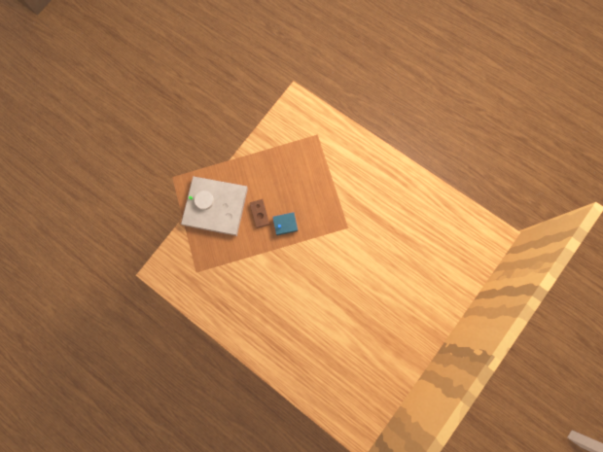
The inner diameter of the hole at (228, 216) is 0.022 meters.
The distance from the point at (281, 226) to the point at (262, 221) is 0.058 meters.
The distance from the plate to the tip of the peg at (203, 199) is 0.016 meters.
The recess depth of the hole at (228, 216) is 0.003 meters.
